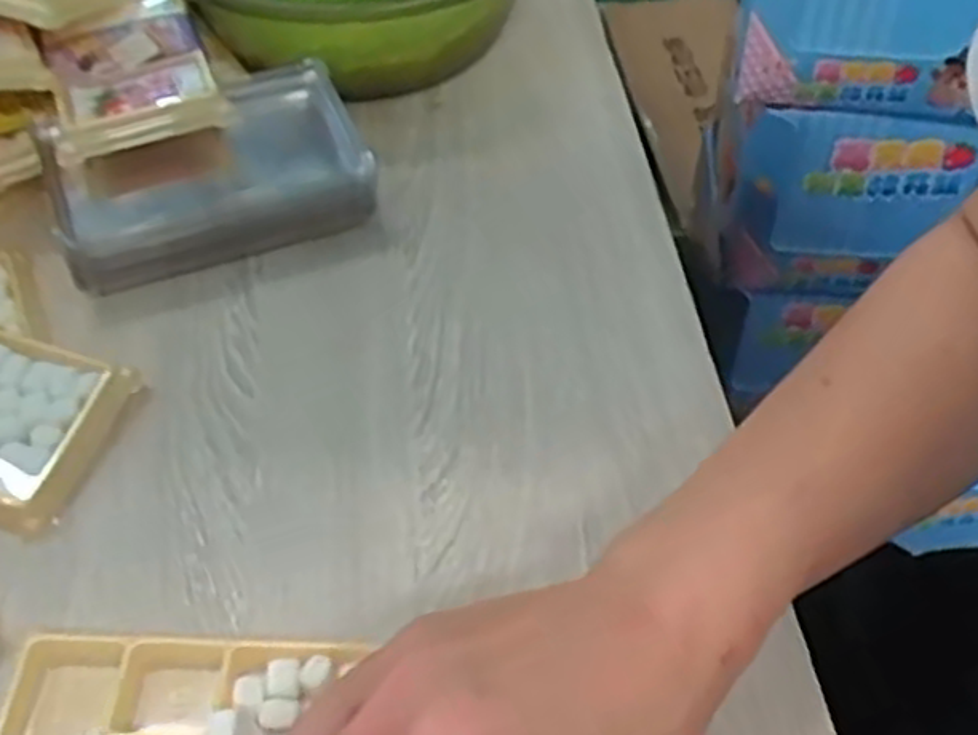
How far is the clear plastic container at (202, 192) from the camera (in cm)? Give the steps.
Opposite edges: (53, 231), (373, 156)
Physical span ≈ 15.2 cm
Span in pixels = √((373 - 53)² + (231 - 156)²) = 329 px
Focal length ≈ 1030 px
Depth = focal length × physical span / span in pixels = 1030 × 15.2 / 329 = 47.6 cm
